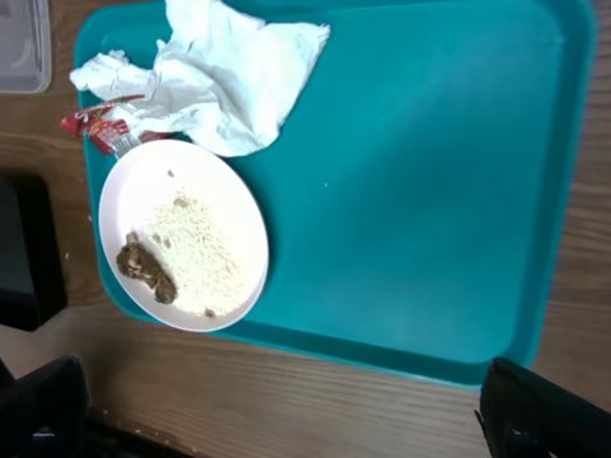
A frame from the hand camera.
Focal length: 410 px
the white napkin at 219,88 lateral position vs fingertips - left 0.05 m
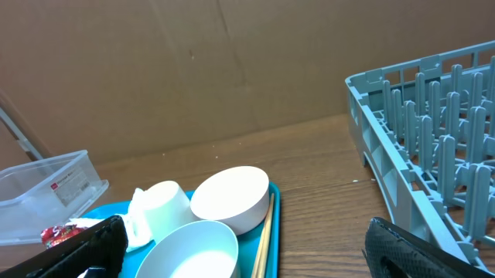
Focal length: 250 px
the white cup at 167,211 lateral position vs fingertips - left 0.10 m
